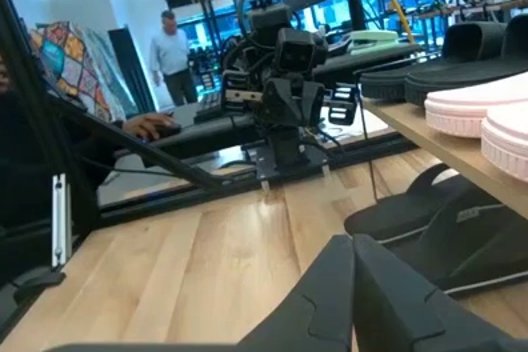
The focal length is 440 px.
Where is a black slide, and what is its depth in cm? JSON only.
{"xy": [472, 38], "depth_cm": 47.1}
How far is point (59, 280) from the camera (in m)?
0.58
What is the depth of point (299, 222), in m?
0.59
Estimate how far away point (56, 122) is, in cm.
67.2
